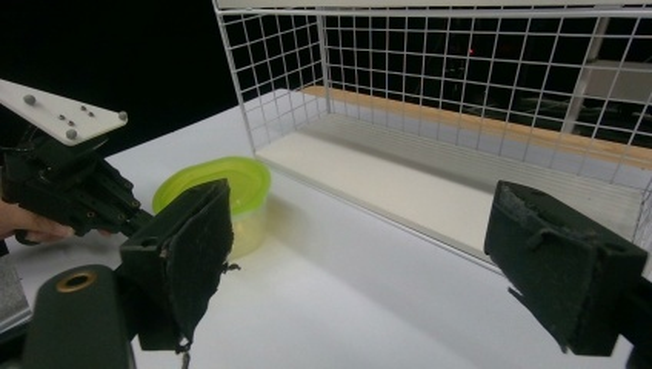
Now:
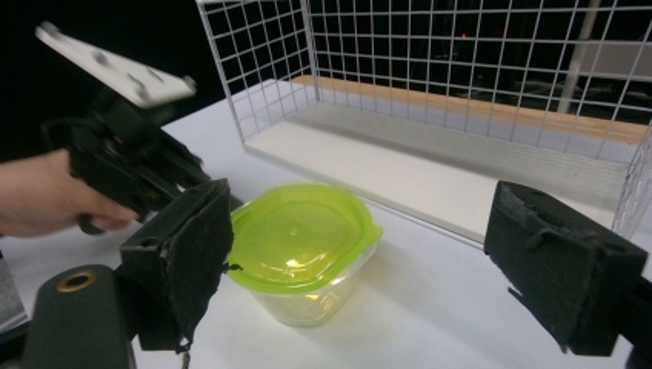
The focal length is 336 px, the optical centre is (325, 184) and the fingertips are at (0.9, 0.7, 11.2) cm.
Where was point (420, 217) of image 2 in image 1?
[428, 234]
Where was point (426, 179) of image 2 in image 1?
[437, 196]
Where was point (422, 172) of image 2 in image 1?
[432, 189]
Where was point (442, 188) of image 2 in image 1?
[452, 206]
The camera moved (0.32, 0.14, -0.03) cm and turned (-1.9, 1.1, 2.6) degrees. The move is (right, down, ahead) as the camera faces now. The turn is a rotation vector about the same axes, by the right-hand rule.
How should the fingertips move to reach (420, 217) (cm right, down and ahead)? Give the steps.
Same point in image 1: (428, 234)
Lens distortion: small
With the camera's turn undone = (428, 234) rotated by (1.9, -1.1, -2.6) degrees = (422, 218)
Shift in x = 422 − 420 = 2 px, too small to triangulate
Depth ≈ 30.0 cm
Right of the camera = (x − centre x) × depth / focal length = (420 − 325) × 30.0 / 336 = 8.5 cm
Down from the camera = (y − centre y) × depth / focal length = (217 − 184) × 30.0 / 336 = 2.9 cm
From the fingertips = (right, down, depth) − fingertips = (8.5, 2.9, 30.0) − (0.9, 0.7, 11.2) = (7.6, 2.2, 18.8) cm
Between the fingers? no
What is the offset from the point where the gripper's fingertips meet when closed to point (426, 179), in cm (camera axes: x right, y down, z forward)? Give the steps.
Same point in image 1: (437, 196)
Lens distortion: small
With the camera's turn undone = (437, 196) rotated by (1.9, -1.1, -2.6) degrees = (430, 180)
Shift in x = 430 − 426 = 4 px, too small to triangulate
Depth ≈ 33.5 cm
Right of the camera = (x − centre x) × depth / focal length = (426 − 325) × 33.5 / 336 = 10.1 cm
Down from the camera = (y − centre y) × depth / focal length = (179 − 184) × 33.5 / 336 = -0.5 cm
From the fingertips = (right, down, depth) − fingertips = (10.1, -0.5, 33.5) − (0.9, 0.7, 11.2) = (9.2, -1.2, 22.3) cm
Between the fingers? no
